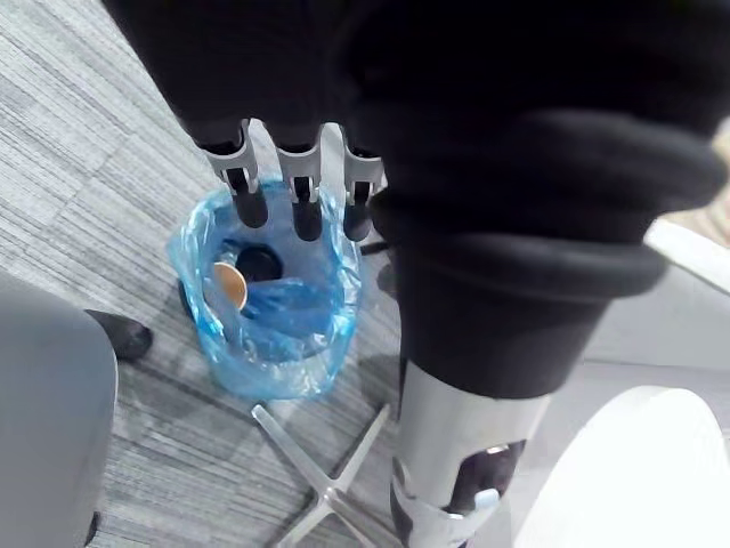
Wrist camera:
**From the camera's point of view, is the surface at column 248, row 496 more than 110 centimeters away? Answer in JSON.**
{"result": false}

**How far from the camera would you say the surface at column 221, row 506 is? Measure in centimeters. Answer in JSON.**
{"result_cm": 60.5}

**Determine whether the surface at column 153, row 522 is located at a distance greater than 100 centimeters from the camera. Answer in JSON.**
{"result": false}

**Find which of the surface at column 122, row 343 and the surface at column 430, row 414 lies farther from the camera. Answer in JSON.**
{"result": "surface at column 122, row 343"}

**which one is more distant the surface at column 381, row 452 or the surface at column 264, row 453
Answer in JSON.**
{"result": "surface at column 381, row 452"}

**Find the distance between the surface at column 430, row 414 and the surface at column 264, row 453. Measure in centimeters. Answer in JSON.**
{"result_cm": 67.6}

